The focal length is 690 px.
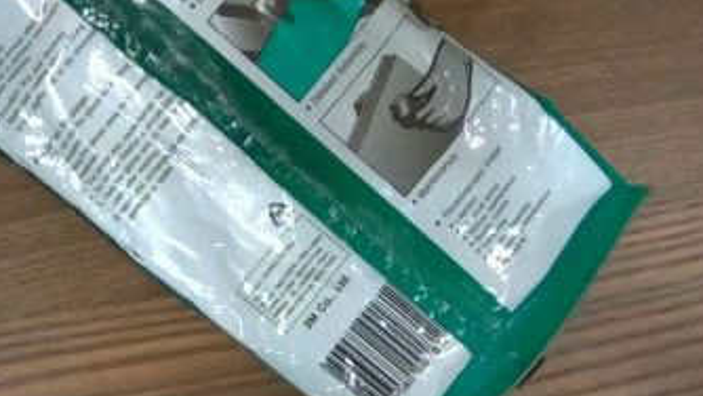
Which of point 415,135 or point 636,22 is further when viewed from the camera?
point 636,22

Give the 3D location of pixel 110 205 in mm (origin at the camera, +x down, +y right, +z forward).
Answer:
(2, -78, 214)

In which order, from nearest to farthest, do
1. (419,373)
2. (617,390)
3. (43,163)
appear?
(43,163) < (419,373) < (617,390)

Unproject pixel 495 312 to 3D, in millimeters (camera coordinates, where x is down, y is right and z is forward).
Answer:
(40, 49, 242)

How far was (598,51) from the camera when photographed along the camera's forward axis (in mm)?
304

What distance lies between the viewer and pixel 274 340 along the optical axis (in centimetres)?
22.5

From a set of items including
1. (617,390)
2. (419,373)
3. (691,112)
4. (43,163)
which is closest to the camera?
(43,163)

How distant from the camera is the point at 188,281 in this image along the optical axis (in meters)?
0.220

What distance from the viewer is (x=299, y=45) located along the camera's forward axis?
0.219 metres

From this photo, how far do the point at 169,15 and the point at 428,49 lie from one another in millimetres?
84

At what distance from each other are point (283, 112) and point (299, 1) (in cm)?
3.6

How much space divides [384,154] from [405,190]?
0.55 inches

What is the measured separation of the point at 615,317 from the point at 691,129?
8.8 cm

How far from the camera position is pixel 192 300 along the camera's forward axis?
0.725ft

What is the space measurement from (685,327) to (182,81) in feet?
0.758

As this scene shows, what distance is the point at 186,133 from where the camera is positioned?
0.703 ft

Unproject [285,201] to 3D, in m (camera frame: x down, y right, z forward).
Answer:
(0.001, -0.022, 0.221)

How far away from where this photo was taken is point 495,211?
23.9 centimetres

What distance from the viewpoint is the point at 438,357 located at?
9.34 inches

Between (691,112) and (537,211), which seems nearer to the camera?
(537,211)

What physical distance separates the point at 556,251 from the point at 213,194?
12.1cm

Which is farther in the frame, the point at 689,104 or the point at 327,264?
the point at 689,104

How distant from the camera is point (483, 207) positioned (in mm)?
238
